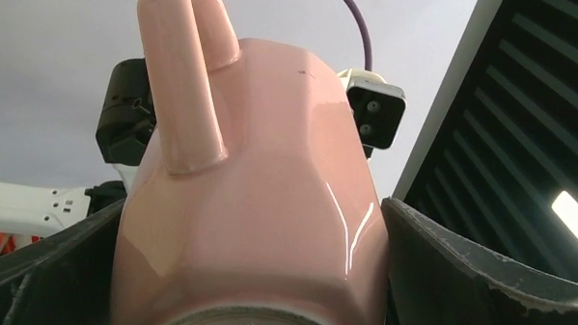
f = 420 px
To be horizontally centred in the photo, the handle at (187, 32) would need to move right.
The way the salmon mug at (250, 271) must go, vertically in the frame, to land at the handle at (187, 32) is up.
